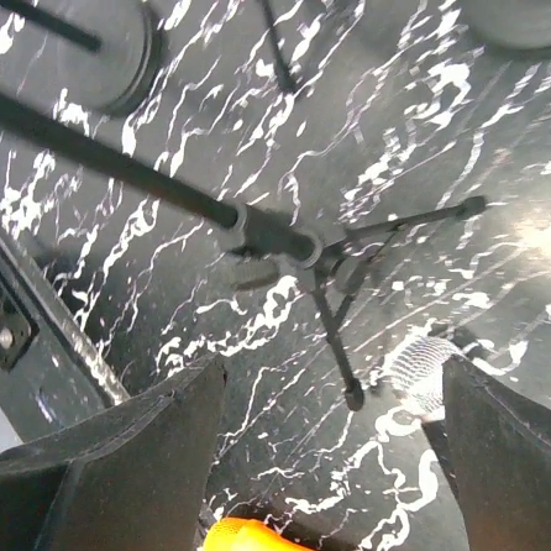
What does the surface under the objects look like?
Black marble pattern with white veins
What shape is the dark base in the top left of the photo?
Round, like a disc
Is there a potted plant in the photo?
No, there is no potted plant in view.
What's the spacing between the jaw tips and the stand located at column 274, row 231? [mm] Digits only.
93
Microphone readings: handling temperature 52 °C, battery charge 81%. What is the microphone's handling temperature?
52 °C
